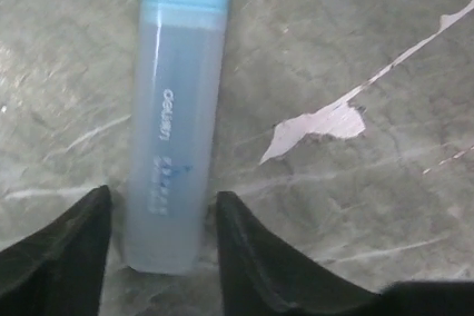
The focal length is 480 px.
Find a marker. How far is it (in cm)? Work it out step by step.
Pixel: (184, 42)
Opposite edges: (136, 69), (219, 76)
Apparent span = sqrt((219 - 136)^2 + (76 - 69)^2) = 83 px
Physical span ≈ 2.3 cm
Depth = focal length * physical span / apparent span = 480 * 2.3 / 83 = 13.3 cm
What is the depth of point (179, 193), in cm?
13.9
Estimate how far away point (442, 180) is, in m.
0.150
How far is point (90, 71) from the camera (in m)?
0.146
